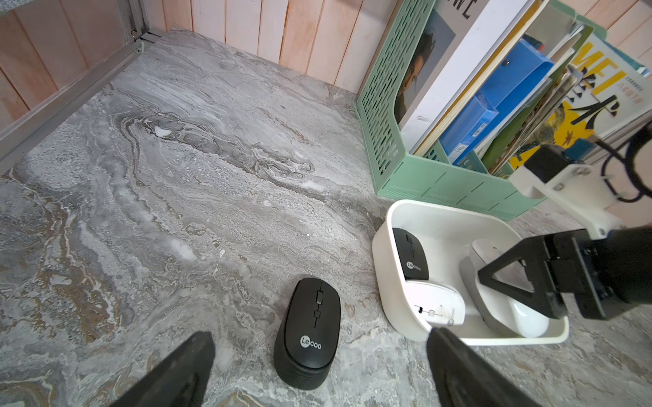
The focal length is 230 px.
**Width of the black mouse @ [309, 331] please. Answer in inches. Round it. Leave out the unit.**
2

